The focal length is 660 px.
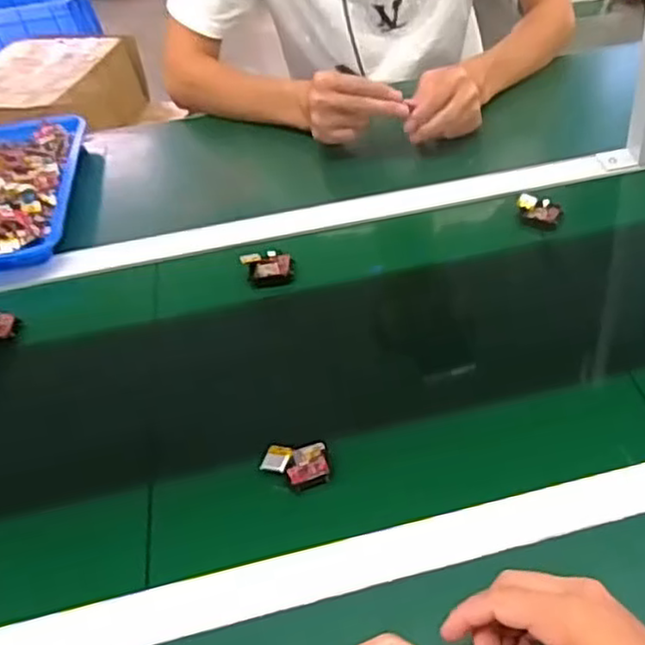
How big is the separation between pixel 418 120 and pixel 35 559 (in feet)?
1.967

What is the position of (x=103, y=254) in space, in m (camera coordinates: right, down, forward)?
(-0.215, -0.061, 0.790)

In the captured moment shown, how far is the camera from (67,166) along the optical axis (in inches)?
36.04

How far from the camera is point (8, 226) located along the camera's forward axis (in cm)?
80.9

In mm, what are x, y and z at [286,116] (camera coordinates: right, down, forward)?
(-30, -250, 924)

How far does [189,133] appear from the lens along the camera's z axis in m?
0.992

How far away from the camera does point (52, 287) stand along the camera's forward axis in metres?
0.779

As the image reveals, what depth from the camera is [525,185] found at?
2.511ft

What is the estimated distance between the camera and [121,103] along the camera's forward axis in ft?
7.655

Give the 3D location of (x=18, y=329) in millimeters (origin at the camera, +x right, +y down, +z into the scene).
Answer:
(-276, 17, 723)

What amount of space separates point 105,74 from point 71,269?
1.690 meters

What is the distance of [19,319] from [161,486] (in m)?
0.276

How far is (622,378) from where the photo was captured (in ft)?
1.767

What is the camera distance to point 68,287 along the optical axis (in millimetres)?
776

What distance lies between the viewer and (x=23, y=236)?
0.802 m
